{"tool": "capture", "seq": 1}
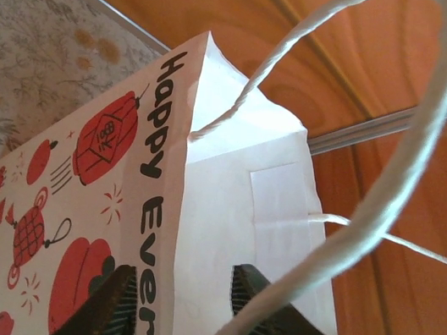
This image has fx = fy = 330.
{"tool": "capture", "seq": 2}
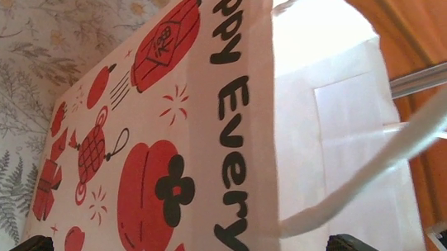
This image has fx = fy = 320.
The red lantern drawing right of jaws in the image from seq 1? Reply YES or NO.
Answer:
NO.
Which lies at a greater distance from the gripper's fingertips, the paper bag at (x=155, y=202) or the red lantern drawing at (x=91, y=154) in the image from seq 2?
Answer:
red lantern drawing
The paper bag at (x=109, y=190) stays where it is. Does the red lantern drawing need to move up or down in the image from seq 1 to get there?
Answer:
down
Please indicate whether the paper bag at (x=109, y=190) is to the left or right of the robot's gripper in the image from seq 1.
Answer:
left
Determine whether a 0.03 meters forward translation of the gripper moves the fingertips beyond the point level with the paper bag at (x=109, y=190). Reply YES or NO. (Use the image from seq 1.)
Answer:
NO.
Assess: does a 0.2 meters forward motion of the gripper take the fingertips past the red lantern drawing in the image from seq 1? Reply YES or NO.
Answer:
YES.
